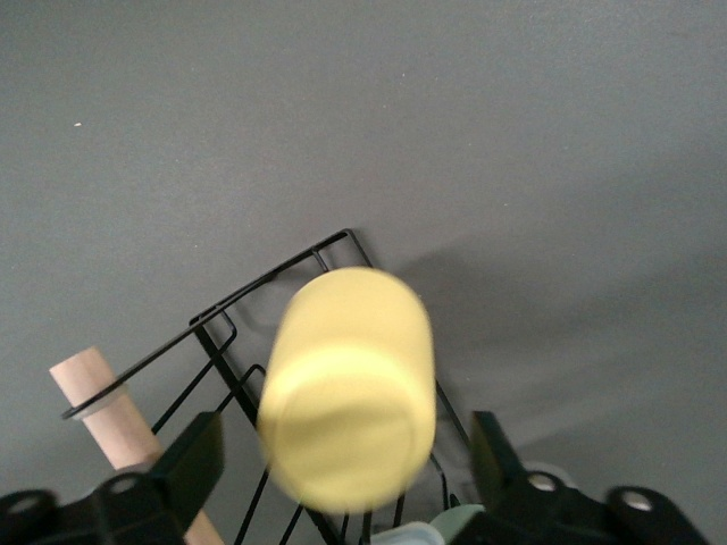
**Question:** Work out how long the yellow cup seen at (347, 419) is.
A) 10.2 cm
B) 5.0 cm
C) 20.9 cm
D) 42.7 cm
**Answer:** A

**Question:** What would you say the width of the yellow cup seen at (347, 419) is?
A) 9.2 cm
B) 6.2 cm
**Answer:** B

